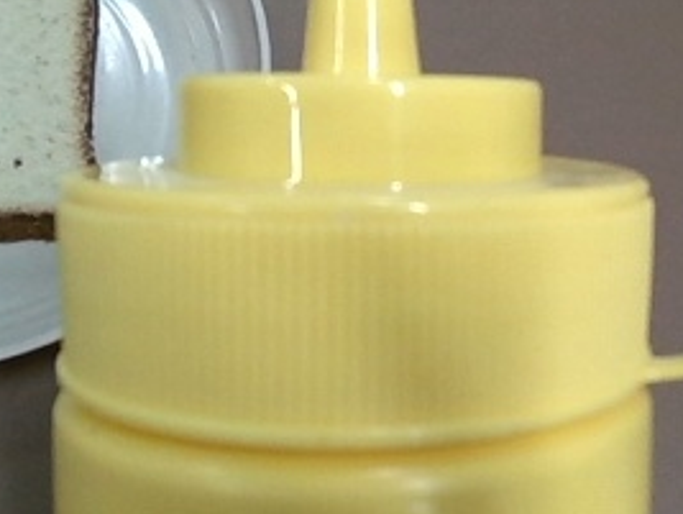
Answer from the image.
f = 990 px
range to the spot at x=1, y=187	30 centimetres.
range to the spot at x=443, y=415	7 centimetres.
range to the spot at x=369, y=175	8 centimetres.
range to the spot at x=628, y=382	10 centimetres.
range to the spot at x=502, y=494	8 centimetres.
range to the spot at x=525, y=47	36 centimetres.
